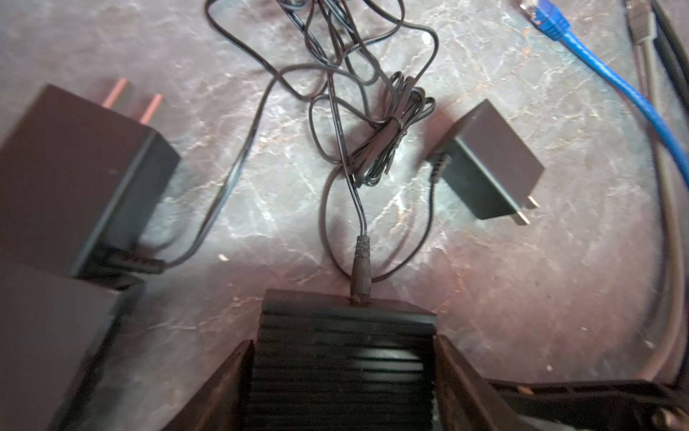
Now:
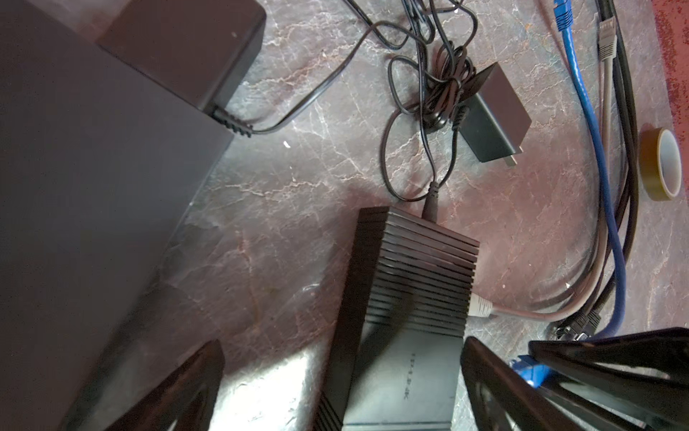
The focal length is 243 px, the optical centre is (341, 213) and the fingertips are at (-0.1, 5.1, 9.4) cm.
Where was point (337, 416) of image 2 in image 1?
out of view
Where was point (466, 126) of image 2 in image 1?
[452, 178]
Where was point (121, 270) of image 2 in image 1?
out of view
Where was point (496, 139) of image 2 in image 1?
[492, 192]
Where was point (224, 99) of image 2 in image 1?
[131, 231]
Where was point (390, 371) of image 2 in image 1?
out of view
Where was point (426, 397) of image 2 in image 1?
out of view
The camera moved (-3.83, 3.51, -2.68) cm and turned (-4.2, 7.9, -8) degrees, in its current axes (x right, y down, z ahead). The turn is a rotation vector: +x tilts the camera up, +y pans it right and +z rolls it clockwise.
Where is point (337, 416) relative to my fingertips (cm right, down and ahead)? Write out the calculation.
Same point in image 1: out of view, so can't triangulate
Depth by eye ≈ 10.7 cm
Right of the camera ≈ -0.2 cm
Down from the camera ≈ 8.3 cm
From the fingertips = (right, down, depth) - fingertips = (-0.2, 8.3, 10.7) - (-0.1, 5.1, 9.4) = (-0.1, 3.2, 1.3) cm
Would closing now pinch that exact spot? no
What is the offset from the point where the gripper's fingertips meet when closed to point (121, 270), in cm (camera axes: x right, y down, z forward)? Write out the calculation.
Same point in image 1: out of view, so can't triangulate
Depth by eye ≈ 7.4 cm
Right of the camera ≈ -6.8 cm
Down from the camera ≈ 1.6 cm
From the fingertips = (right, down, depth) - fingertips = (-6.8, 1.6, 7.4) - (-0.1, 5.1, 9.4) = (-6.7, -3.5, -2.0) cm
Would closing now pinch that exact spot? no
